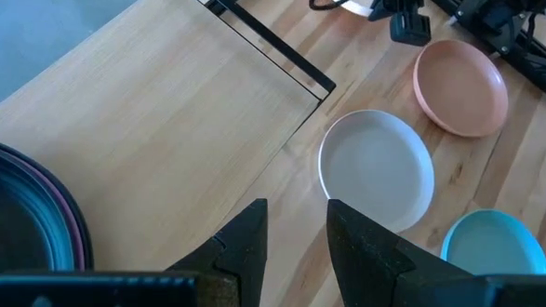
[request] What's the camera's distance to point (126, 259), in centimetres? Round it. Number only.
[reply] 22
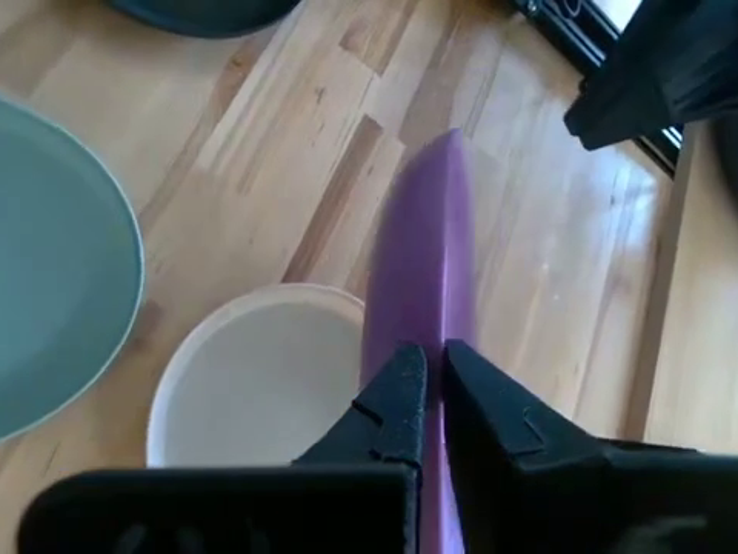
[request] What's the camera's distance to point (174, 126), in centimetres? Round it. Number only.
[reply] 33
